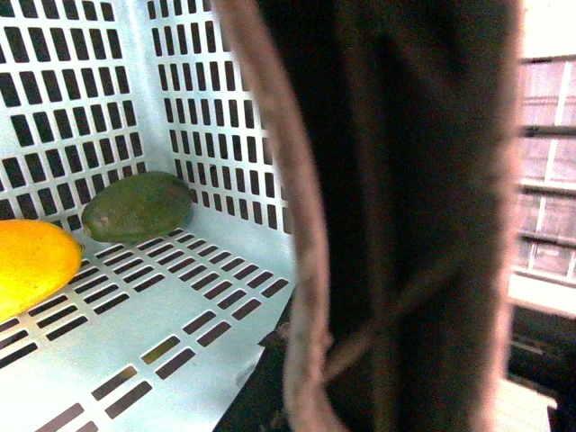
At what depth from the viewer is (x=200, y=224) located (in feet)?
1.049

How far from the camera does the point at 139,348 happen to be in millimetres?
215

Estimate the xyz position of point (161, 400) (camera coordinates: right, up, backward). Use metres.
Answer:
(-0.065, -0.094, -0.186)

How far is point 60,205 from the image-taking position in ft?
0.933

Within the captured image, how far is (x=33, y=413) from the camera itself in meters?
0.180

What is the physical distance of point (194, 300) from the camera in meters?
0.249

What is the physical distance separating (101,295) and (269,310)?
12.1 cm

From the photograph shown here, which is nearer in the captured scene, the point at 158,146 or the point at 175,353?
the point at 175,353

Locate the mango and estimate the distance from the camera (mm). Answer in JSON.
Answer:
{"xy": [31, 261], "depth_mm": 235}

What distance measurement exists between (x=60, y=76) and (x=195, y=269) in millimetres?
172

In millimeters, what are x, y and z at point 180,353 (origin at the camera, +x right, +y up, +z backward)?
(-63, -78, -212)

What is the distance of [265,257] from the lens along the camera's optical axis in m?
0.290

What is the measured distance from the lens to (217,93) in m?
0.266

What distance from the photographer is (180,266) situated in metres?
0.278

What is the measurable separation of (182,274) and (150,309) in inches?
1.43

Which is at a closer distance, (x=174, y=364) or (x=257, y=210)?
(x=174, y=364)

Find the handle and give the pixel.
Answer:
[396,217]

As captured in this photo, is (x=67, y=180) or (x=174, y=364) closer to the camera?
(x=174, y=364)
